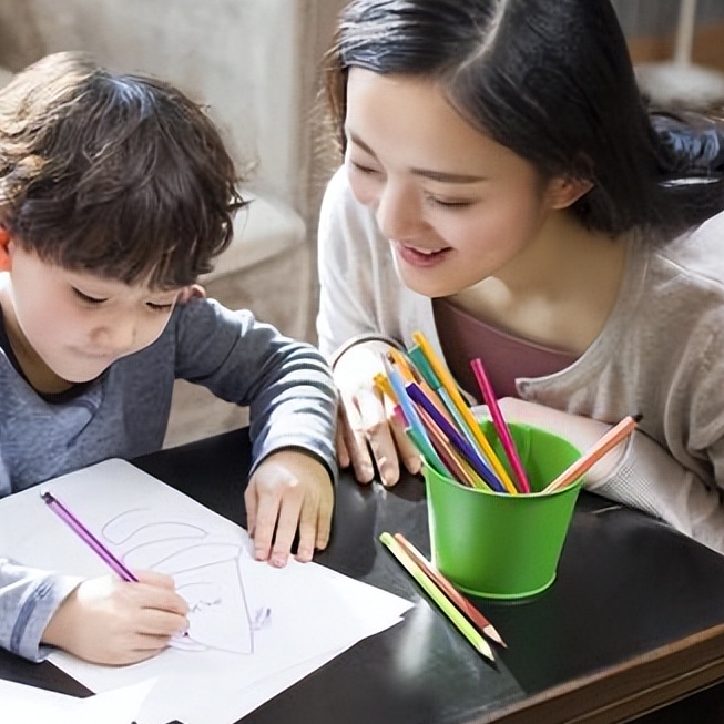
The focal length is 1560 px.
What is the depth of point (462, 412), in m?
0.987
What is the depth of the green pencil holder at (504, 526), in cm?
94.6
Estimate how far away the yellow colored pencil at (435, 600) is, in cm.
95.6
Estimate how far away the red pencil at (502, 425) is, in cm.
98.7
